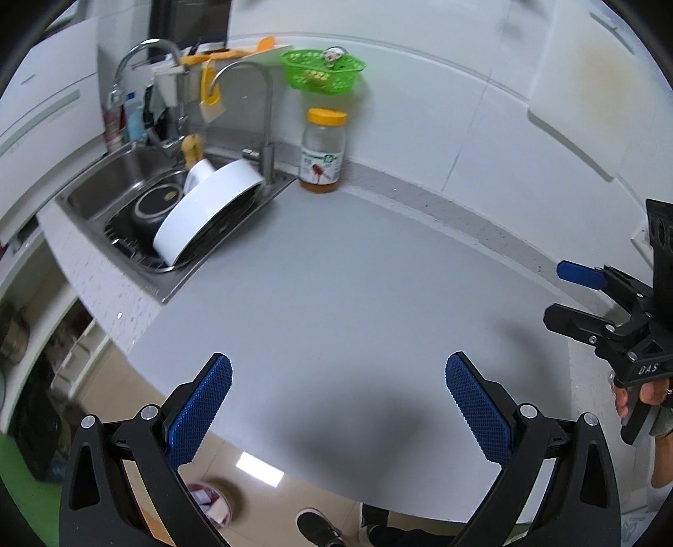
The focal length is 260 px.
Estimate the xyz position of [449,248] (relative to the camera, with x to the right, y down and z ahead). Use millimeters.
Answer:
(222, -72, 488)

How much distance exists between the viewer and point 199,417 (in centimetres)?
7.3

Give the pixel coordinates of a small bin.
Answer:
(210, 503)

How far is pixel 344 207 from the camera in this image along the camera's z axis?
0.51 meters

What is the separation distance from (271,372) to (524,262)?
1.907ft

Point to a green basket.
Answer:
[324,70]

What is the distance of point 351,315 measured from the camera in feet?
1.17

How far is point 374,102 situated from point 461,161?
209mm

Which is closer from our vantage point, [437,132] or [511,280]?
[437,132]

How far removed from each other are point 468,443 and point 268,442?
0.25 meters

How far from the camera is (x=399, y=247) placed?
46.2 centimetres

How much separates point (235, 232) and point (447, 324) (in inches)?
15.06

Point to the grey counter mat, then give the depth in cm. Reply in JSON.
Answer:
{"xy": [337, 274], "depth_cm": 39.8}

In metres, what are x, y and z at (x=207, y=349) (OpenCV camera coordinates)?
(-0.165, 0.082, 0.286)

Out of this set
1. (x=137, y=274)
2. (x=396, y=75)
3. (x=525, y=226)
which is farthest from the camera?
(x=525, y=226)

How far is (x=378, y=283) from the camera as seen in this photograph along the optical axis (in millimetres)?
400

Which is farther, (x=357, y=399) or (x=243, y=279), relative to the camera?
(x=243, y=279)

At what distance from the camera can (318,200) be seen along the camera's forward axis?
508 mm

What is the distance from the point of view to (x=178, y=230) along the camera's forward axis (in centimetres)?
30.7

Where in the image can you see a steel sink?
(105, 188)

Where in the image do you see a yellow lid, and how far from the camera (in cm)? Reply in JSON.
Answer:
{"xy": [327, 117], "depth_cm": 39.4}

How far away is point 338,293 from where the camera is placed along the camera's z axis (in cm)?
37.6
